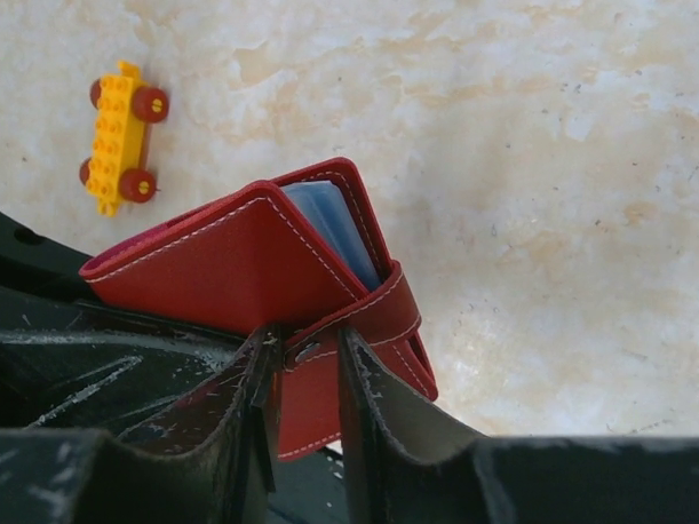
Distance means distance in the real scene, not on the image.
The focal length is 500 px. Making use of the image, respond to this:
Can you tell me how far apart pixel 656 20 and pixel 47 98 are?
46.9 centimetres

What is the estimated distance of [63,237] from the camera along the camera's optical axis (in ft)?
1.450

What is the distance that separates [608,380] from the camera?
0.912ft

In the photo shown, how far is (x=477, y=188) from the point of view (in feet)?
0.978

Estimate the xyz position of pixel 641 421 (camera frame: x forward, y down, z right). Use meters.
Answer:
(0.273, 0.086, 0.157)

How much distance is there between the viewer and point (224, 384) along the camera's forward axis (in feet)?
0.307

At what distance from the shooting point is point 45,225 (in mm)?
450

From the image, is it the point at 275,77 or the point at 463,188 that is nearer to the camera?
the point at 463,188

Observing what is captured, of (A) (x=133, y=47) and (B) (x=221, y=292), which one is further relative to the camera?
(A) (x=133, y=47)

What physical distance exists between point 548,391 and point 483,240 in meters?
0.095

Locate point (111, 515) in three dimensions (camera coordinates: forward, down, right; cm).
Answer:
(3.4, 1.8, -1.7)

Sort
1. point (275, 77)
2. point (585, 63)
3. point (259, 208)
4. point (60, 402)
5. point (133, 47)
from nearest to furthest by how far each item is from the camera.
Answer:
point (259, 208) → point (60, 402) → point (585, 63) → point (275, 77) → point (133, 47)

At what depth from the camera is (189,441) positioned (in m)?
0.066

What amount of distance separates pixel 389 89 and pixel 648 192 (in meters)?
0.157

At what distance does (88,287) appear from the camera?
0.150 metres

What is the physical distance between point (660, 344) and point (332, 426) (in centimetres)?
19.2

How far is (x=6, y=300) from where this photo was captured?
13.1 cm

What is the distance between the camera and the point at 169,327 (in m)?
0.143

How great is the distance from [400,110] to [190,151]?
0.169 metres

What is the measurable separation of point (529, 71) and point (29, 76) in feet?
1.438

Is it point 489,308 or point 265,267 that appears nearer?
point 265,267

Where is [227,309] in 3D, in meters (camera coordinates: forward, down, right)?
(0.141, 0.014, -0.036)

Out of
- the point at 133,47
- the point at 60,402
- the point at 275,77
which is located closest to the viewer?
the point at 60,402
